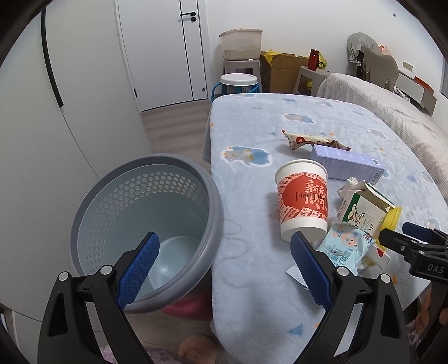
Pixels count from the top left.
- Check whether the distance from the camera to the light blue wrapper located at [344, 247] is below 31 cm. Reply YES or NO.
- YES
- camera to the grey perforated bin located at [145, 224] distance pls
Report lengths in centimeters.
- The depth is 38.7 cm.
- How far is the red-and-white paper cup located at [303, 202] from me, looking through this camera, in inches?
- Depth: 6.5 in.
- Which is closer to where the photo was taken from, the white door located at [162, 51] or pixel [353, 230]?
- Pixel [353, 230] is the nearer one.
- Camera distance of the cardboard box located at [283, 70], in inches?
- Somewhere near 46.0 in.
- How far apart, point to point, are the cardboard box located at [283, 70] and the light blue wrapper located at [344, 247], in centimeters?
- 155.3 cm or so.
